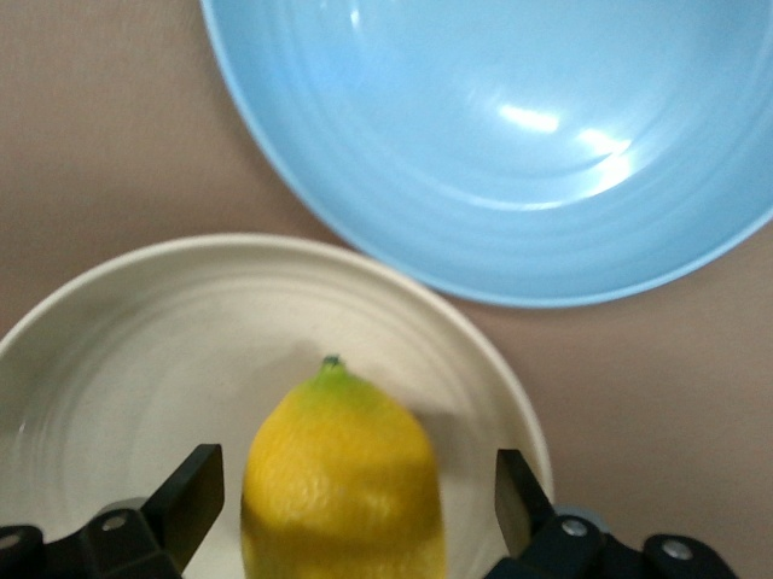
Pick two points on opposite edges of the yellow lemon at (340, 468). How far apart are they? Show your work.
Real size ≈ 5.6 cm
Edges: (246, 468), (436, 468)
Size in the image = 436 - 246 = 190 px
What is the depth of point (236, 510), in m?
0.173
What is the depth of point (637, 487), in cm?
18.4
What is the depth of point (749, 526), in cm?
19.0
